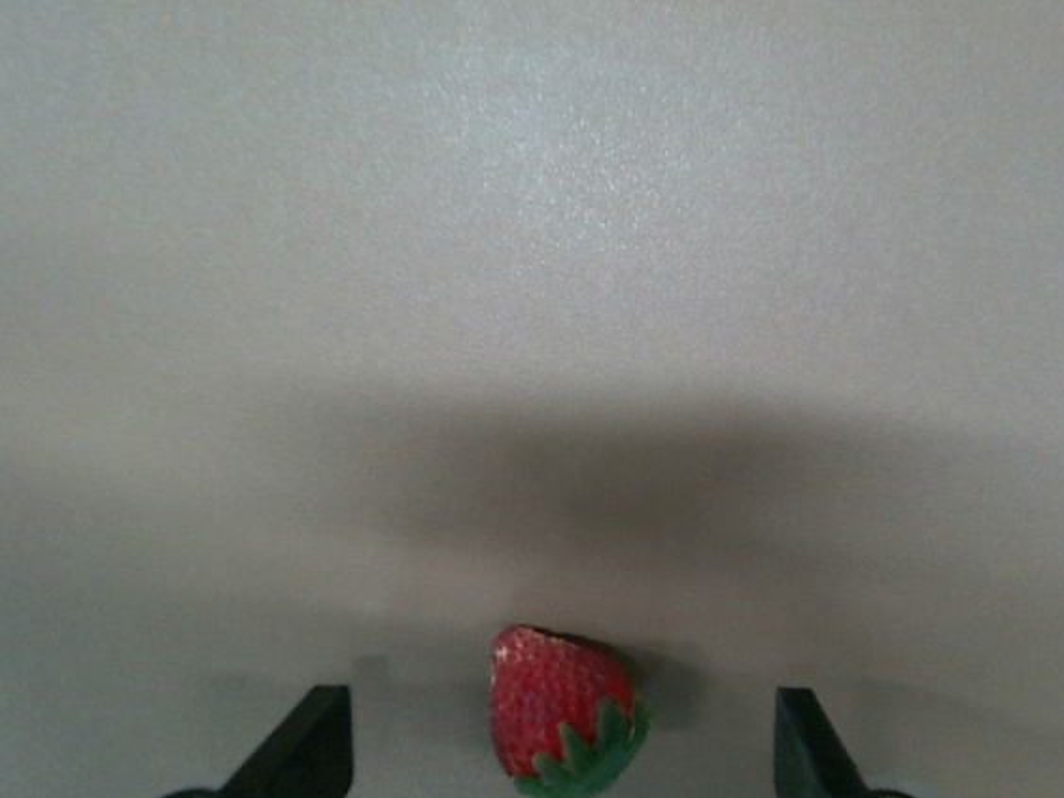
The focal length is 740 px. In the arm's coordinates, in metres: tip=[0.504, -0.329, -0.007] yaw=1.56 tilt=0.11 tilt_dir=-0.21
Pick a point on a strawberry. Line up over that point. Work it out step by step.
Strawberry: pixel (569, 717)
Spot straight below the gripper: (564, 705)
Offset right in the picture: about 0.003 m
Offset up in the picture: about 0.011 m
Picture right, in the arm's axes = (cos(yaw), sin(yaw)) = (cos(1.56), sin(1.56)) = (0.011, 1.000)
Picture up, in the arm's axes = (-sin(yaw), cos(yaw)) = (-1.000, 0.011)
Move = offset right * picture right + offset up * picture up = 0.003 * (0.011, 1.000) + 0.011 * (-1.000, 0.011) = (-0.011, 0.003) m
Target = tip + move = (0.504, -0.329) + (-0.011, 0.003) = (0.493, -0.326) m
Length of the move = sqrt((-0.011)^2 + 0.003^2) = 0.011 m
Lined up to begin with (within 0.02 m)? 0.011 < 0.02, so yes
